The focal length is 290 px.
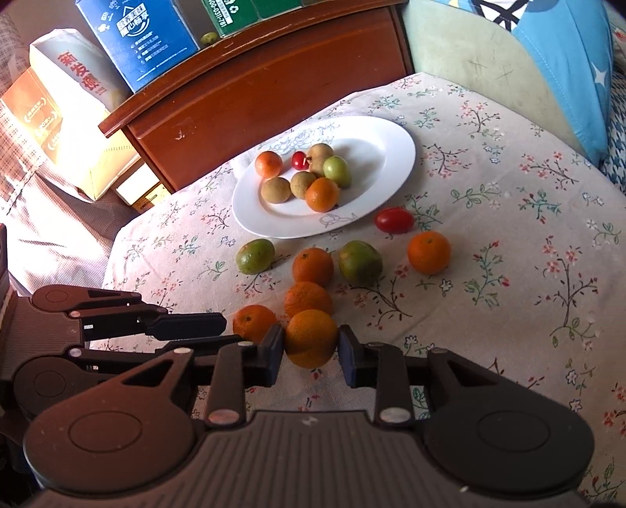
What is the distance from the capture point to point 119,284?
32.3cm

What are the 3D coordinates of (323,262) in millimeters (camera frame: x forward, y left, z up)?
(207, -10, 0)

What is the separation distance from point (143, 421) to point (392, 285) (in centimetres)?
17.7

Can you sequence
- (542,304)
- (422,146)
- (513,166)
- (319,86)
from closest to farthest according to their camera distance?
(542,304), (513,166), (422,146), (319,86)

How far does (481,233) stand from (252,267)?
18.5 cm

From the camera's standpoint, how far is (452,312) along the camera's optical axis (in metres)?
0.168

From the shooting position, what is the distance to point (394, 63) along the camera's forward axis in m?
0.370

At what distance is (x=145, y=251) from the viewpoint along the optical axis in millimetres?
347

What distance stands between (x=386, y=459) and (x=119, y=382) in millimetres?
67

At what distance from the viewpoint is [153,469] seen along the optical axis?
0.036m

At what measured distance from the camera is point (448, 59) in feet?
0.978

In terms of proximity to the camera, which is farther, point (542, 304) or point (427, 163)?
point (427, 163)

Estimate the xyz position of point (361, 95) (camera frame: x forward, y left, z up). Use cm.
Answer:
(38.7, -8.0, 25.4)

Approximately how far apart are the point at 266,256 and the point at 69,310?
0.160 metres

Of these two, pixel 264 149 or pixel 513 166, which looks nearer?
pixel 513 166

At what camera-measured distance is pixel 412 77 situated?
366 millimetres

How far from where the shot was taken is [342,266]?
0.661 feet

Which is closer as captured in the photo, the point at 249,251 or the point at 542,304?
the point at 542,304

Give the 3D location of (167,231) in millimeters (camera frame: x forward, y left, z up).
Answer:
(357, 189, 41)

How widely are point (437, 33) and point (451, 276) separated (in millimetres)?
349

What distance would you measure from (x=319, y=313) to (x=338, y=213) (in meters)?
0.122

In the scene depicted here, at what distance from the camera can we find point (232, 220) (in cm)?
31.3

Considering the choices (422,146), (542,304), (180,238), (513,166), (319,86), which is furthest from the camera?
(319,86)
